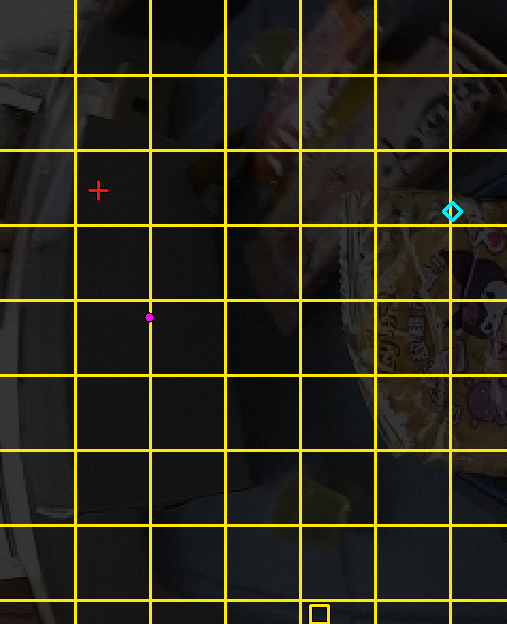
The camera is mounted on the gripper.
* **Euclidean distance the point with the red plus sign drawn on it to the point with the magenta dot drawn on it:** 10 centimetres
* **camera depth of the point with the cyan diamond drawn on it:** 10 centimetres
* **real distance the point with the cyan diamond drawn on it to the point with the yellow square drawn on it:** 24 centimetres
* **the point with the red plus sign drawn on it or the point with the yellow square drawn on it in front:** the point with the yellow square drawn on it
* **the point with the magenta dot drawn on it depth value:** 27 centimetres
